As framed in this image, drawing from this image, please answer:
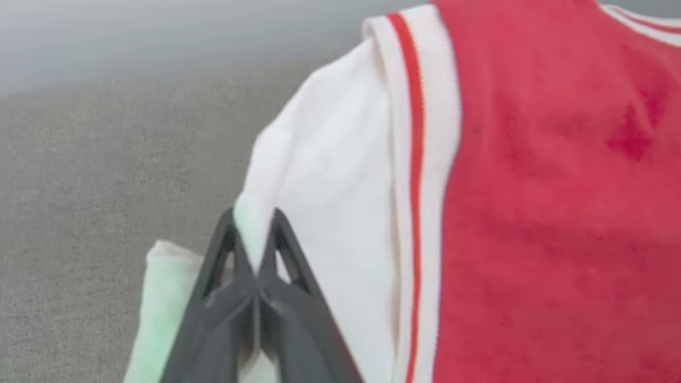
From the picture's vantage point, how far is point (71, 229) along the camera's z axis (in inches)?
12.32

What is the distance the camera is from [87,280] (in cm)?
30.0

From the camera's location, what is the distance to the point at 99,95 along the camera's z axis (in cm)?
36.6

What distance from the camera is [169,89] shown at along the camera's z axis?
374mm

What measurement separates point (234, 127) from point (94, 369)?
0.20m

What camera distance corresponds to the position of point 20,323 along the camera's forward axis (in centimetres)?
28.5

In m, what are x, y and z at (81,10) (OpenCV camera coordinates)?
(-0.255, -0.181, 0.436)

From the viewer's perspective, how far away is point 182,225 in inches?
12.69

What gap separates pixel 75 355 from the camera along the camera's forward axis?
28.2 cm

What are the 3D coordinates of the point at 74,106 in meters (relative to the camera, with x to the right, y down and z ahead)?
(-0.215, -0.069, 0.359)

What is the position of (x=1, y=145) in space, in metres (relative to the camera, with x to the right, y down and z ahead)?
(-0.266, -0.036, 0.337)

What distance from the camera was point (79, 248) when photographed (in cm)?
30.8

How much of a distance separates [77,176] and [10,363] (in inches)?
5.33

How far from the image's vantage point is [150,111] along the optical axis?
1.187 ft
